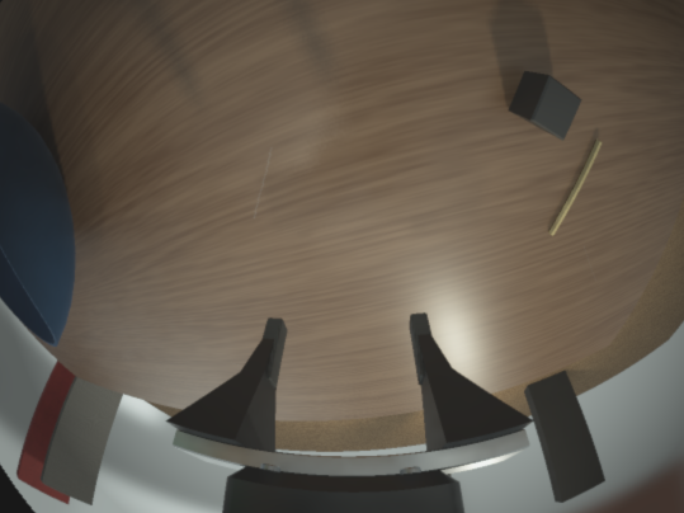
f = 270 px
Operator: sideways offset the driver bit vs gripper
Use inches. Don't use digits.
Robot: right five inches
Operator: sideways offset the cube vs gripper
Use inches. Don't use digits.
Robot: right three inches
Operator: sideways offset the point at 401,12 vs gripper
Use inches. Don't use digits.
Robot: right one inch
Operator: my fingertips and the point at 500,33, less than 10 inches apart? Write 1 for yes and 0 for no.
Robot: 1
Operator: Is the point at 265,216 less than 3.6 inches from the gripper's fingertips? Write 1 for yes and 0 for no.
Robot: 1
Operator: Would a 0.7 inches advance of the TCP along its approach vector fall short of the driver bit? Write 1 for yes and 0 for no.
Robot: 1
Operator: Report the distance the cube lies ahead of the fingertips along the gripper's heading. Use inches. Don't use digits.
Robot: one inch
